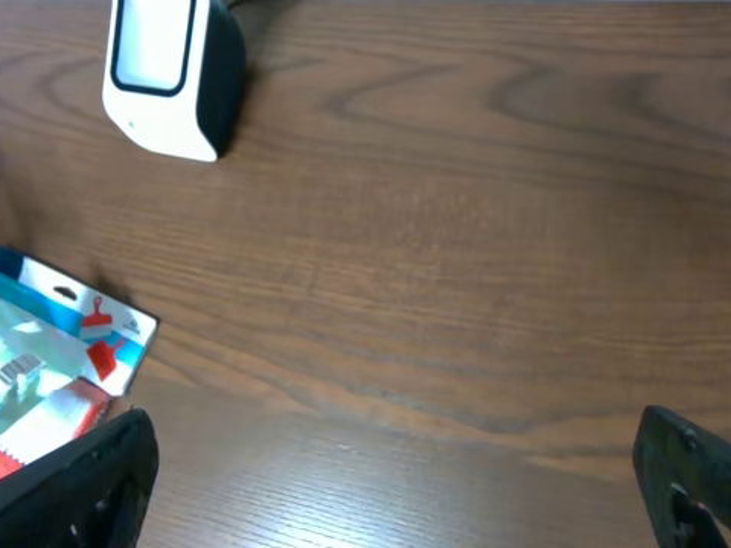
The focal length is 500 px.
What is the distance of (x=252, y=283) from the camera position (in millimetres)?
392

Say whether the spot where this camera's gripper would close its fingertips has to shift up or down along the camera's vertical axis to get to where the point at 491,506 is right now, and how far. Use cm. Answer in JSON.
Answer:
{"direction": "down", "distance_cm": 11.4}

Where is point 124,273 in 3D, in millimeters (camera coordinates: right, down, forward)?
(-203, -1, 424)

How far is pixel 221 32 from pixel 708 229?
15.00 inches

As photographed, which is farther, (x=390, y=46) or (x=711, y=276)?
(x=390, y=46)

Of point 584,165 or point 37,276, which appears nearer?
point 584,165

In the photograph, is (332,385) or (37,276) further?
(37,276)

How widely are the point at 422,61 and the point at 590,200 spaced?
17.6 cm

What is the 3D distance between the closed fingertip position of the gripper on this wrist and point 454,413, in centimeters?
25.0

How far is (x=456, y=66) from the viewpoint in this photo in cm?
39.2

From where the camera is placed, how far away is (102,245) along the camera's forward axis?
436mm

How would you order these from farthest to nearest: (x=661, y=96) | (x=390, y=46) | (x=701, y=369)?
(x=390, y=46)
(x=661, y=96)
(x=701, y=369)

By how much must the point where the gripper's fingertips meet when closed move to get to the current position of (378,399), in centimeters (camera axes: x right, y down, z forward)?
(0.6, 5.3, 25.1)

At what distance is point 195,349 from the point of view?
0.390 meters

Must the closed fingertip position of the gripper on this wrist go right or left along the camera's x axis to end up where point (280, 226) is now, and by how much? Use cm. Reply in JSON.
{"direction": "left", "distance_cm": 7.1}

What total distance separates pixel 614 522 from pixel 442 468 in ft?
0.355

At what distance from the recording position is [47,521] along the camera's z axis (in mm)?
72

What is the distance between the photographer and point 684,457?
0.075 metres

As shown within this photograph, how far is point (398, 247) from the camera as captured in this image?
0.369 metres

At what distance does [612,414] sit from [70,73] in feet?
1.853

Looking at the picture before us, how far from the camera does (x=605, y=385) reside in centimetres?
31.2

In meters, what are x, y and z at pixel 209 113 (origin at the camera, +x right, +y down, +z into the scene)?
(-0.122, -0.126, 0.392)

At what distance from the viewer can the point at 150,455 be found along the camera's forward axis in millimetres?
102

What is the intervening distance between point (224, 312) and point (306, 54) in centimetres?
23.3

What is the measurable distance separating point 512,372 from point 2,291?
428mm

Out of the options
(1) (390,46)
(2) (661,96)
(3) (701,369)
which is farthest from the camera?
(1) (390,46)

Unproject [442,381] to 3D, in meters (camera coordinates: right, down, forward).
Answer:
(0.053, 0.074, 0.338)
